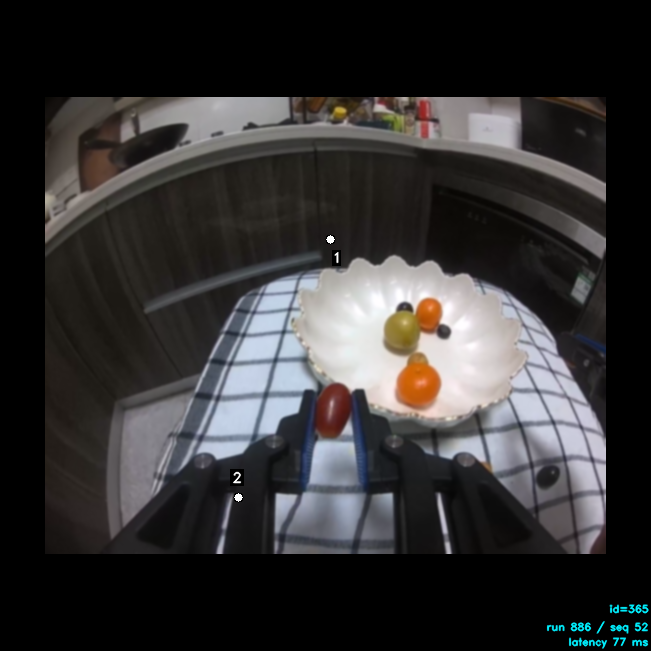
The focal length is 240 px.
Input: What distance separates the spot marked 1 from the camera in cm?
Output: 70.4
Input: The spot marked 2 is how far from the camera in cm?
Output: 4.7
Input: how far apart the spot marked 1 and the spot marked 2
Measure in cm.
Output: 72.9
